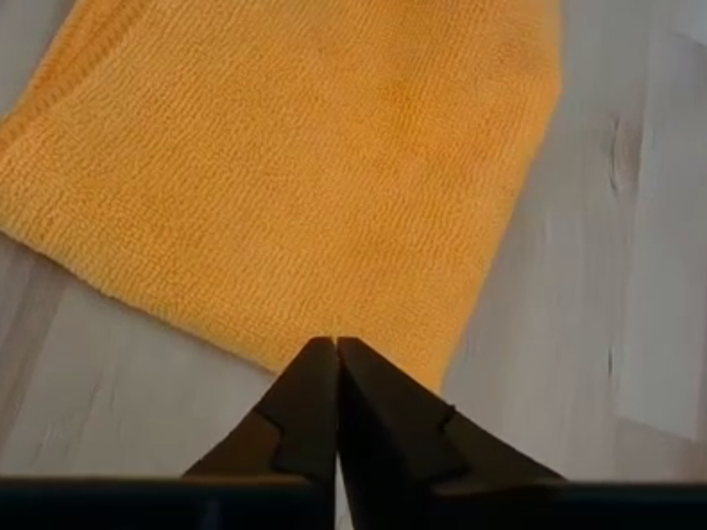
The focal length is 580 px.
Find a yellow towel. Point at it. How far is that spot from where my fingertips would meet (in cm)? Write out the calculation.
Where the fingertips would meet: pixel (344, 372), depth ≈ 11.0 cm
Yellow towel: pixel (264, 142), depth ≈ 19.0 cm
Ahead = object depth - fingertip depth = 19.0 - 11.0 = 8.0 cm
Right of the fingertips ≈ -1.9 cm
Down from the fingertips ≈ -6.1 cm
Straight-line distance = √(ahead² + right² + down²) = √(8.0² + (-1.9)² + (-6.1)²) = 10.2 cm
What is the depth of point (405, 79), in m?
0.212
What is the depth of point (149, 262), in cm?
17.1
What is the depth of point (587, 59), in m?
0.249
